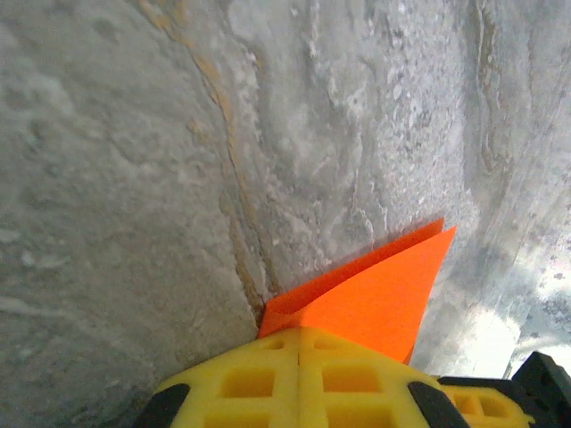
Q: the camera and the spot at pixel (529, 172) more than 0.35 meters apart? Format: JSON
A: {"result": false}
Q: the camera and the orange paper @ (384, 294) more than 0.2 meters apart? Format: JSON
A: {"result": false}
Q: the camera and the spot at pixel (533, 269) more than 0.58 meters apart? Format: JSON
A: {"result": false}
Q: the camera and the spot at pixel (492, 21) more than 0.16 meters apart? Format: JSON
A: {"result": false}
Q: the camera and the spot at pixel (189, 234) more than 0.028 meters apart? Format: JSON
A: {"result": true}
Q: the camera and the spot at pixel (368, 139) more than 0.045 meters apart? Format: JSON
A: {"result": true}
